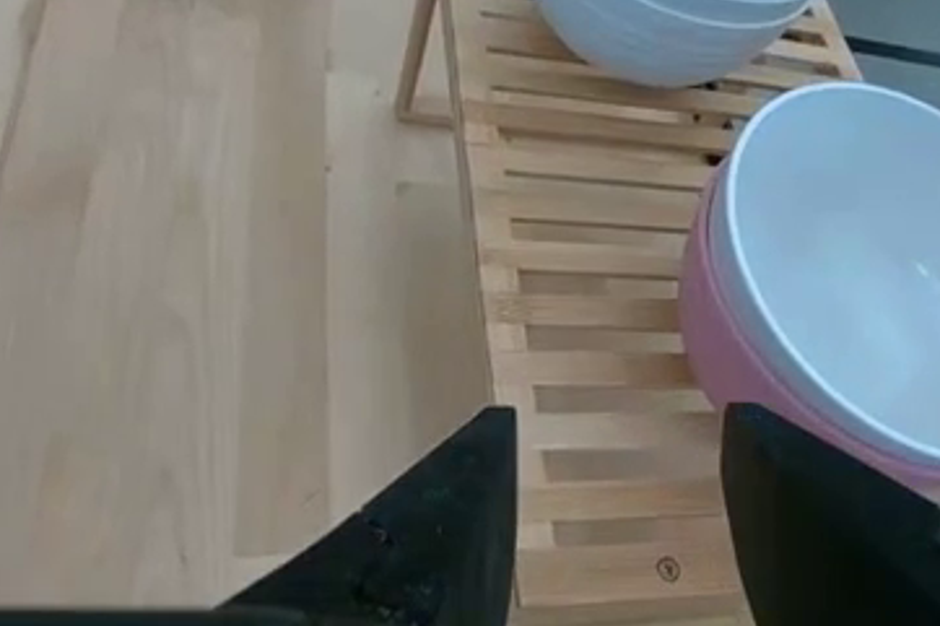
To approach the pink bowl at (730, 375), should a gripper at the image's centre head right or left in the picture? right
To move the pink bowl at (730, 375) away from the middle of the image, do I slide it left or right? right
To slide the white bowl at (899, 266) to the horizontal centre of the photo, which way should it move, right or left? left
